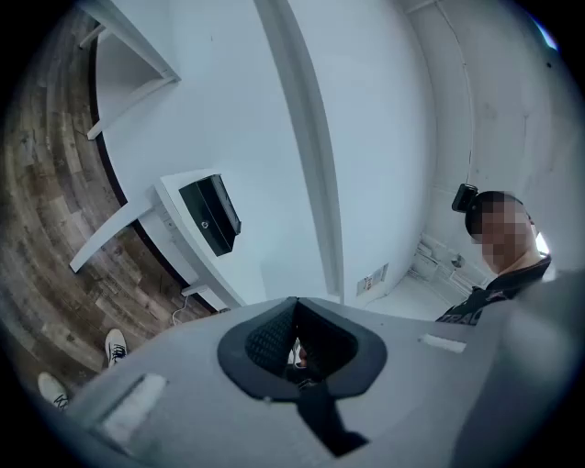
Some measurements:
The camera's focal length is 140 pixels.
Who is nearer to the camera, the spot at pixel (235, 183) or the spot at pixel (386, 172)? Answer in JSON. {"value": "spot at pixel (235, 183)"}
Who is nearer to the camera, the spot at pixel (234, 149) or the spot at pixel (368, 301)? Answer in JSON. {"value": "spot at pixel (234, 149)"}
Who is nearer to the camera, the spot at pixel (298, 269) or the spot at pixel (321, 284)? Answer in JSON. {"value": "spot at pixel (298, 269)"}
Camera-to-spot at pixel (233, 258) range in cm? Answer in JSON. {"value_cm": 56.4}
Not the pixel distance, the real one: how far is the spot at pixel (386, 172) from the spot at pixel (234, 149) in cm? Answer in JSON. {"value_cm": 112.5}
In three-dimensional space, how far apart are the spot at pixel (298, 269) and the spot at pixel (368, 301) in cm? Answer in JSON. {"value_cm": 167.1}
I'd like to know the distance between the spot at pixel (233, 258) and the spot at pixel (235, 183). Use cm. Answer in JSON. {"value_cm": 47.6}
